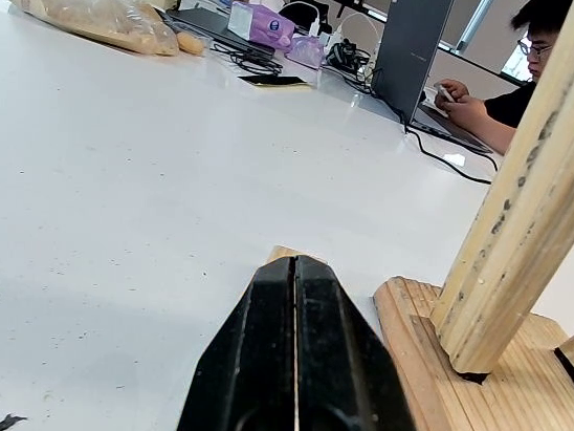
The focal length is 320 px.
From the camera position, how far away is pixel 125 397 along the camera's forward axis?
0.362 ft

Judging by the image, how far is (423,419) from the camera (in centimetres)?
12.8

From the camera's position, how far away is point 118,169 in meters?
0.226

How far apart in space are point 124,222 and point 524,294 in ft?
0.665

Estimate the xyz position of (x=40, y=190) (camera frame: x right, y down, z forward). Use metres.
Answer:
(-0.140, -0.014, 0.183)

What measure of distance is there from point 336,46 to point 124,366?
44.54 inches

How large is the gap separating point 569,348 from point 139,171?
301 mm

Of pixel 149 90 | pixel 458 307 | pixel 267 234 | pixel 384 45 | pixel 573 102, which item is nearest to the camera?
pixel 573 102

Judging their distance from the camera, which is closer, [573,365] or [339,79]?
[573,365]

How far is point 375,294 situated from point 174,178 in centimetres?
16.6

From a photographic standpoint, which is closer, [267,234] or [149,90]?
[267,234]

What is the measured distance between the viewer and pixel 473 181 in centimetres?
54.5

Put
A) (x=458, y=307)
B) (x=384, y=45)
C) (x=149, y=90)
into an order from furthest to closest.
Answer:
1. (x=384, y=45)
2. (x=149, y=90)
3. (x=458, y=307)

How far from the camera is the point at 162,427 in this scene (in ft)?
0.350

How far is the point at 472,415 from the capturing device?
0.426ft

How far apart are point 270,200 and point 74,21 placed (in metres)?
0.379

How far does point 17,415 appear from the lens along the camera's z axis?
96 mm

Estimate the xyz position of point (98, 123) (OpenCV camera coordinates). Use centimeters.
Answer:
(-15.4, -7.4, 26.9)

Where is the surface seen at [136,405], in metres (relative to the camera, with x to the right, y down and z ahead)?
(-0.055, 0.069, 0.110)

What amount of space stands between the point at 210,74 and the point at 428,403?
0.509 m

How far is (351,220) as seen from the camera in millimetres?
284

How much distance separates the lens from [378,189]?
1.214ft

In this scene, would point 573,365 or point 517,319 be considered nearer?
point 517,319
